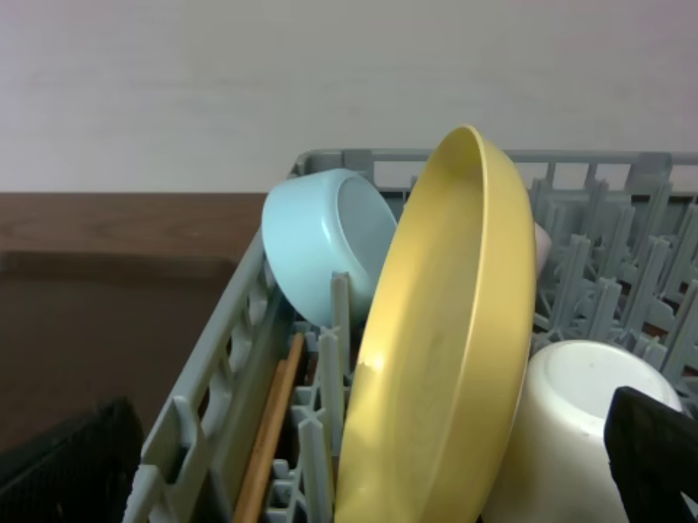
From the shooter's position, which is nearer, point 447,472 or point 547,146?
point 447,472

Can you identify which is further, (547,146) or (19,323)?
(547,146)

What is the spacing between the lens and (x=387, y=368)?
0.926 ft

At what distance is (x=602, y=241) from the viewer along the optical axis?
0.445 m

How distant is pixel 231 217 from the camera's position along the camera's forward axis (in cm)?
56.5

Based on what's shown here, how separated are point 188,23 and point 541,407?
53.5cm

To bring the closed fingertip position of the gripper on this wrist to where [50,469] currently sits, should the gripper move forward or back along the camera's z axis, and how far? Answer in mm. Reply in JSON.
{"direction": "back", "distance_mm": 24}

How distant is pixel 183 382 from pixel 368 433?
11.3 centimetres

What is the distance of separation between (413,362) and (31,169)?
0.608m

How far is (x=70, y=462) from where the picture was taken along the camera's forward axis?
0.075 m

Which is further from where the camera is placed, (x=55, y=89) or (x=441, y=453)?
(x=55, y=89)

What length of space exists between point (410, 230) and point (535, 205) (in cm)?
23.7

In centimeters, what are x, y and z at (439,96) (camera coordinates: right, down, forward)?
(10.7, -19.3, 54.9)

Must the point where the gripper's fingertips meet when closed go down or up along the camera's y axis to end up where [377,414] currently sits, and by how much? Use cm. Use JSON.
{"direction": "down", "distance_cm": 5.4}

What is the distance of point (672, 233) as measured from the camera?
437 millimetres

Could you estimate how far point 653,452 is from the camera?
8.0 cm

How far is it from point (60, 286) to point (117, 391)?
0.171m

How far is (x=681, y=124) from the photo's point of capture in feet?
1.802

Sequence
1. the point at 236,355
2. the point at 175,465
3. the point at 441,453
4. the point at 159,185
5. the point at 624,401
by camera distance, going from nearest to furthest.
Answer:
the point at 624,401 < the point at 441,453 < the point at 175,465 < the point at 236,355 < the point at 159,185

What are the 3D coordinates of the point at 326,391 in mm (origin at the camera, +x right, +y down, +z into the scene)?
(-12, 72, 261)

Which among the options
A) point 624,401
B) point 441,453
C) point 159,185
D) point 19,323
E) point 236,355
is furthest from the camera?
point 159,185

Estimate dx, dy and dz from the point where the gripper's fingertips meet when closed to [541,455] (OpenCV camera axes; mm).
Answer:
(71, 40, 83)

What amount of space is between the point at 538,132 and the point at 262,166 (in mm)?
344

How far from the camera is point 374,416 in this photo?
0.894ft

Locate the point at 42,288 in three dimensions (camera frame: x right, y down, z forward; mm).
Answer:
(-283, 25, 443)

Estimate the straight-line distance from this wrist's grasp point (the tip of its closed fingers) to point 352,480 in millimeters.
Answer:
175

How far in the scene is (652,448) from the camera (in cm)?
8.0
